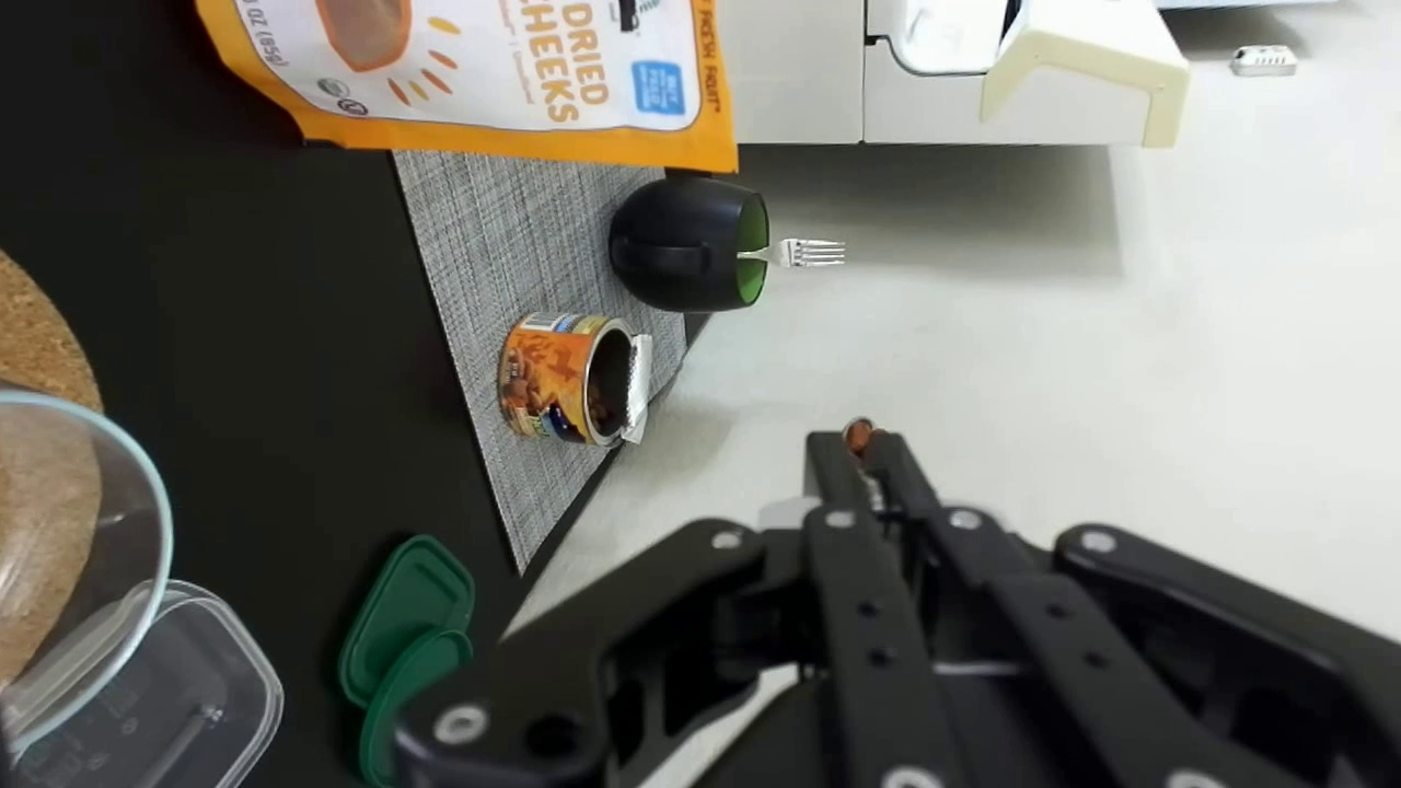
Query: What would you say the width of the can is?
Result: 10.4 centimetres
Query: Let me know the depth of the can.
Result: 48.7 centimetres
